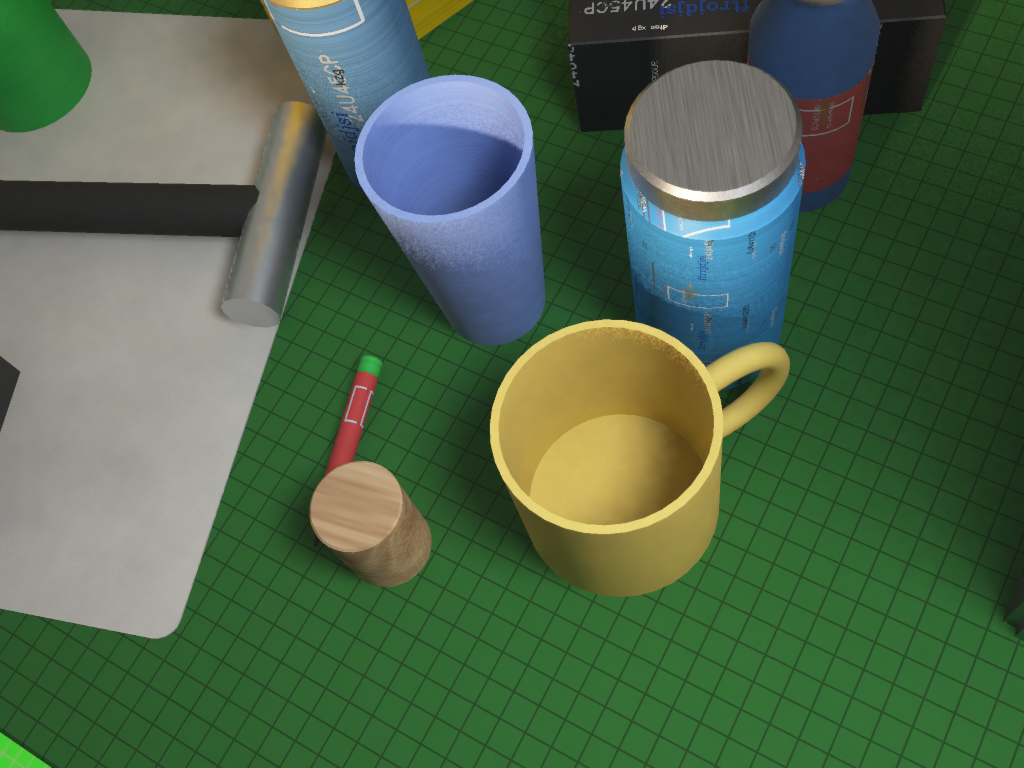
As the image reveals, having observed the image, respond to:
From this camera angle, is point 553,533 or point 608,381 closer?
point 553,533

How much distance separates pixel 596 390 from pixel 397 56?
0.524 feet

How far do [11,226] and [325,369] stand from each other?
0.604 ft

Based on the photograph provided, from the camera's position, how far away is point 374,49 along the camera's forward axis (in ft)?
1.415

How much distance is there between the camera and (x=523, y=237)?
0.412m

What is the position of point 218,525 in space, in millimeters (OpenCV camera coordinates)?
(-126, 61, 463)

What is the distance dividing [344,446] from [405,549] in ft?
0.213

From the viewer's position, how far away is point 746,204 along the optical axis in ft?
1.096

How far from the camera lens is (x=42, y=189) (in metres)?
0.525

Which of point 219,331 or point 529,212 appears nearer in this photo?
point 529,212

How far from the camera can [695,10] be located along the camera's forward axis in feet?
1.527

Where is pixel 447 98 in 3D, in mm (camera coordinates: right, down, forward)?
(-24, -108, 410)

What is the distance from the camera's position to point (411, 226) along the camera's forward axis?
0.382 meters

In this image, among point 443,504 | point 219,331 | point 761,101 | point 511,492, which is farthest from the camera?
point 219,331

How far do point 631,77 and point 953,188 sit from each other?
151 millimetres

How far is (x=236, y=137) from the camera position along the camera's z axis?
1.818 feet

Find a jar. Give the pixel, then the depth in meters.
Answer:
[713, 205], 0.332 meters

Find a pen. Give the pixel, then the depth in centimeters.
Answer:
(354, 414), 46.5 centimeters

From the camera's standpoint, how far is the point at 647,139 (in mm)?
342
